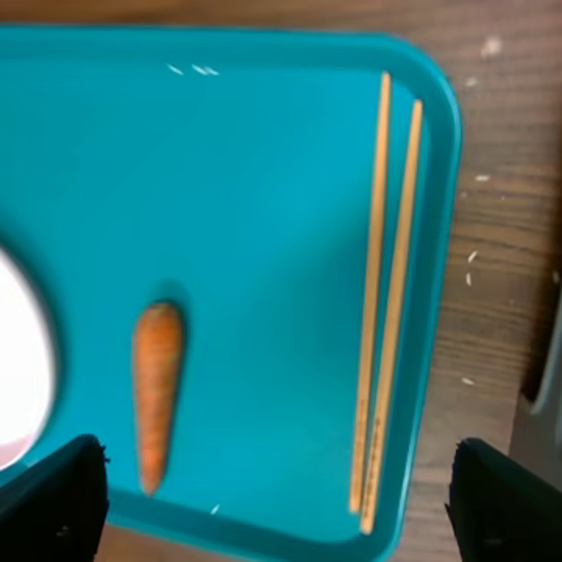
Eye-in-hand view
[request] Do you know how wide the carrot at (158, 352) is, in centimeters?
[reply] 2 cm
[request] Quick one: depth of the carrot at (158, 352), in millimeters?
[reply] 285 mm
